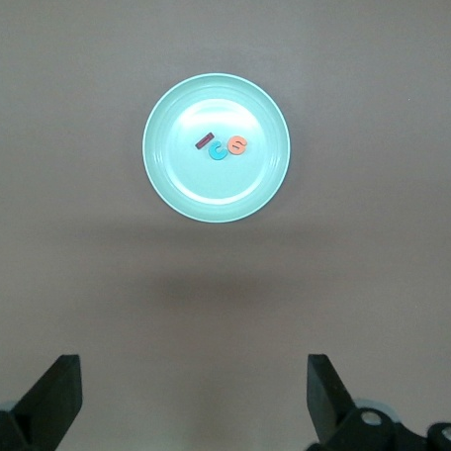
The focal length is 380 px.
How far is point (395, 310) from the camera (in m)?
0.58
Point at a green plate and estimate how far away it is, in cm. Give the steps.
Pixel: (209, 189)
Edge pixels: (216, 73), (216, 222)
Size in pixels = 222 − 73 = 149 px
Real size ≈ 19.6 cm
Distance from the camera = focal length × real size / size in pixels = 380 × 19.6 / 149 = 50.0 cm
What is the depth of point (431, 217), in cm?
55.4
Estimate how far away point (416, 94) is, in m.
0.52
